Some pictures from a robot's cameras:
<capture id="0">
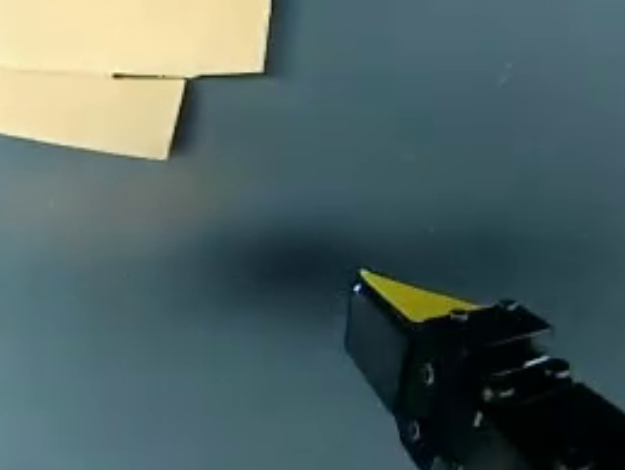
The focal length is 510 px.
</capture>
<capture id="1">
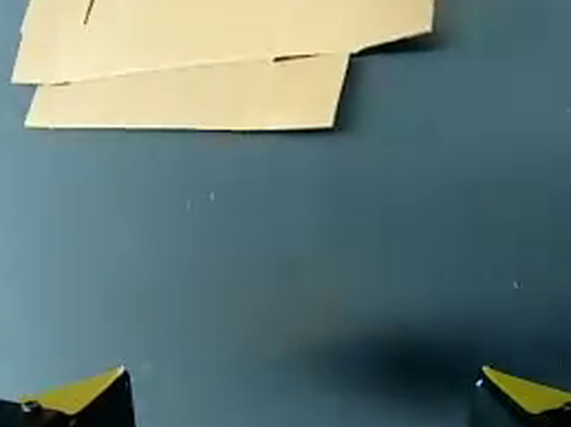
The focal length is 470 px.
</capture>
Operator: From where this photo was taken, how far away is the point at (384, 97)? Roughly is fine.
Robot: 7 in, roughly.
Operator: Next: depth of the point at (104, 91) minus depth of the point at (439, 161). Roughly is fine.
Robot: Something like 5 in.
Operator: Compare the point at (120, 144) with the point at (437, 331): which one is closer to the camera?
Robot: I'd say the point at (437, 331).
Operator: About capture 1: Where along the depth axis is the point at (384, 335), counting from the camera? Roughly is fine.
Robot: Estimated at 7 in.
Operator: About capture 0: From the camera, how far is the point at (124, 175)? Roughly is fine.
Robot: Looks like 9 in.
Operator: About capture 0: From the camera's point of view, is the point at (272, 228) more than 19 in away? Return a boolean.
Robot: False
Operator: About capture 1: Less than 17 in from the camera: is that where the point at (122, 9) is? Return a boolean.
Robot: True
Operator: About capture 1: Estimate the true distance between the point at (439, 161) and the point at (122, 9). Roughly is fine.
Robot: roughly 10 in
